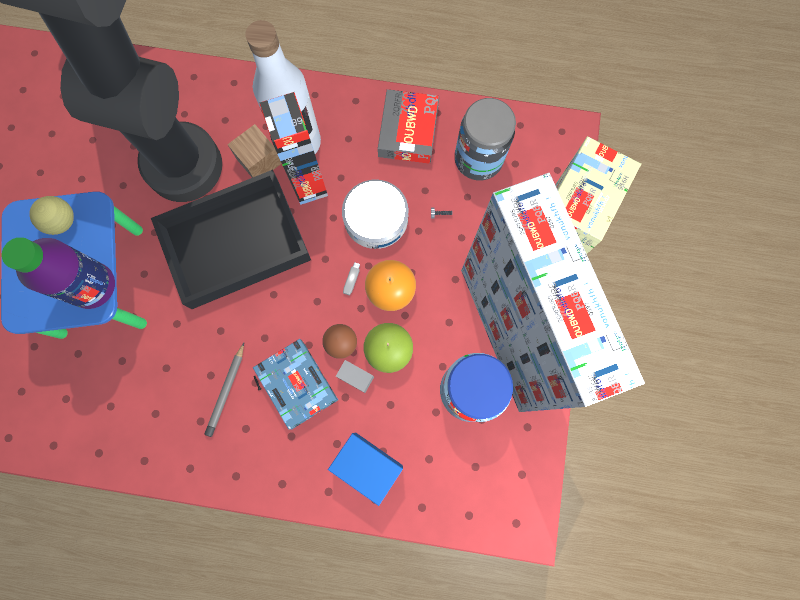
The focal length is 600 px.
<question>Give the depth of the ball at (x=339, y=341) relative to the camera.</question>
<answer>724mm</answer>
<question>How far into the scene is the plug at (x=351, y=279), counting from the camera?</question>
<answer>774mm</answer>
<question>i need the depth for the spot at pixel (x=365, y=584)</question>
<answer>1496mm</answer>
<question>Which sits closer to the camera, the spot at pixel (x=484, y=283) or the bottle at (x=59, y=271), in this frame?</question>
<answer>The bottle at (x=59, y=271)</answer>
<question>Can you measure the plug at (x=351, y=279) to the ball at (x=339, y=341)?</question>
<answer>92mm</answer>
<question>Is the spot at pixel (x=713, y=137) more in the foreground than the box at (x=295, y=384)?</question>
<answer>No</answer>
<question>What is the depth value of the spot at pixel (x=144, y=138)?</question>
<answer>667mm</answer>
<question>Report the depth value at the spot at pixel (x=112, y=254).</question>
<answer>685mm</answer>
